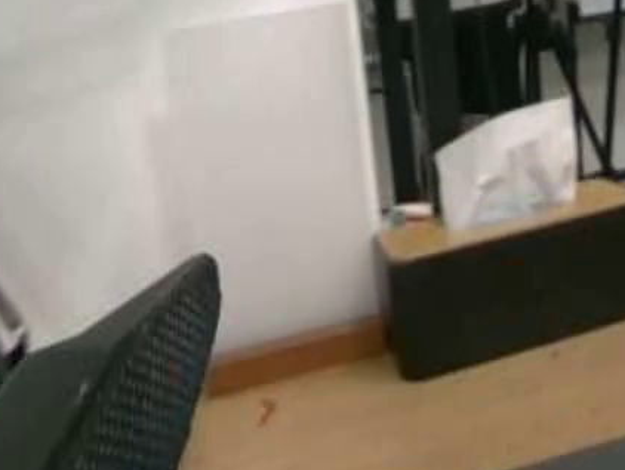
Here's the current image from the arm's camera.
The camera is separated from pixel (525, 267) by 56.3 cm.
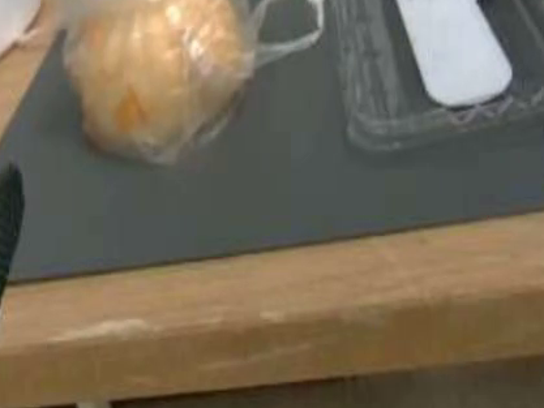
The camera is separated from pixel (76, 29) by 27.9 cm.
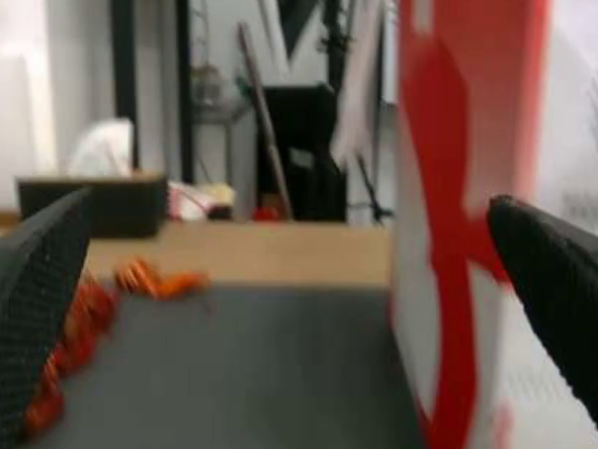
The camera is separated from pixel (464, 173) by 24.9 cm.
